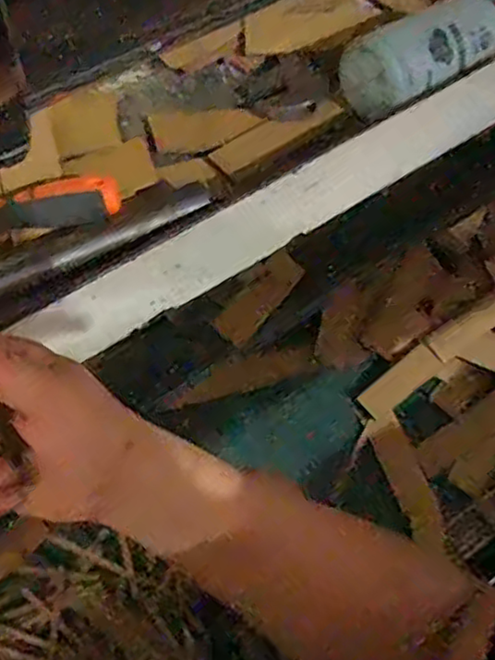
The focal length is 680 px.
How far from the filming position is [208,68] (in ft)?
1.95

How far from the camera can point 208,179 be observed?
0.53m

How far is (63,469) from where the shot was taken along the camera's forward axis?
31.6cm

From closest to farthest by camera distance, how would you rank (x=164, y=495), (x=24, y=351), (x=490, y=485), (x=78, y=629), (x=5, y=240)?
(x=24, y=351)
(x=164, y=495)
(x=5, y=240)
(x=78, y=629)
(x=490, y=485)

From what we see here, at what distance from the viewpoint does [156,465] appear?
0.34 metres

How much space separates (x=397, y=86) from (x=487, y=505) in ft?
1.76

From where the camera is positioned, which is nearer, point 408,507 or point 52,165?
point 52,165

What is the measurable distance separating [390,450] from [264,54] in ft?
1.71

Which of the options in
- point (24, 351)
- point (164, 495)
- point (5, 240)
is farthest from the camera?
point (5, 240)

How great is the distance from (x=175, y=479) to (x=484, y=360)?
26.76 inches

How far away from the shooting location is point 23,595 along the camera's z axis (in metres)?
0.78

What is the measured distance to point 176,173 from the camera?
1.755 feet

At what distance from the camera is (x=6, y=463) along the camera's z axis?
0.30 meters

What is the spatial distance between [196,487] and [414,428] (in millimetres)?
592

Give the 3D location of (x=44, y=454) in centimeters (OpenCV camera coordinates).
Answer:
(-9.2, 5.5, 30.8)

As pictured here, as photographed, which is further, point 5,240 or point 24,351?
point 5,240

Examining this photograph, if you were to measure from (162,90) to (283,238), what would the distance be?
17.2 centimetres

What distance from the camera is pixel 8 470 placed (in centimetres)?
30.2

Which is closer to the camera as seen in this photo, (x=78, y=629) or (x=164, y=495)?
(x=164, y=495)

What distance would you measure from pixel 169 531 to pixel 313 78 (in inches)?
15.72

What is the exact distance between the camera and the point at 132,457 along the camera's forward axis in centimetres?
33.0

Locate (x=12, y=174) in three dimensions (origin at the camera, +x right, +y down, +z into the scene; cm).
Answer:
(-18.0, -11.9, 49.9)

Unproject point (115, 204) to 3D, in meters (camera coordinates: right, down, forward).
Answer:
(-0.093, -0.089, 0.468)
